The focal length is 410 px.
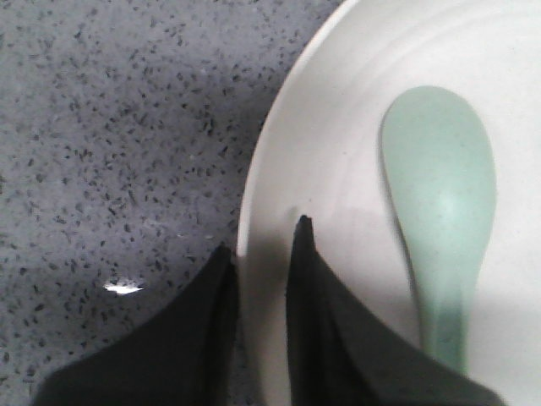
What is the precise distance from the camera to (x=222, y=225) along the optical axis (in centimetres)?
14.3

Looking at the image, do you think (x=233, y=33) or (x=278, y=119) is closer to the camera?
(x=278, y=119)

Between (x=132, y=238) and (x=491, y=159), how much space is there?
123 millimetres

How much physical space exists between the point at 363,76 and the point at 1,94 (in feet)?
0.407

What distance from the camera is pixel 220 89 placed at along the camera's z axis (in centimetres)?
14.8

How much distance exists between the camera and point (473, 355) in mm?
140

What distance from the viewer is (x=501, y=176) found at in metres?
0.145

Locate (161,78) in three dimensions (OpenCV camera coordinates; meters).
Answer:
(-0.039, -0.037, 0.147)

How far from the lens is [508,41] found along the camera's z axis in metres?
0.146

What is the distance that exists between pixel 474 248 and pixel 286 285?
6.2cm

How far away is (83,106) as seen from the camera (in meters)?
0.144

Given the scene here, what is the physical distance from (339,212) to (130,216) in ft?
0.233

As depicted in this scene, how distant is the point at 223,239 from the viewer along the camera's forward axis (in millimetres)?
142

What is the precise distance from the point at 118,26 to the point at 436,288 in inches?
5.54

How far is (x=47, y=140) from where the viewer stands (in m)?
0.142

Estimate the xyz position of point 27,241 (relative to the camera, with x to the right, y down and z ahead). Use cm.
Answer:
(-8.1, 1.9, 13.9)

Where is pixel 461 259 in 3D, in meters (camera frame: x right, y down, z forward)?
(0.062, 0.024, 0.135)

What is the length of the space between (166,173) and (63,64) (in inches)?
2.06

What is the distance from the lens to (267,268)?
0.424 ft
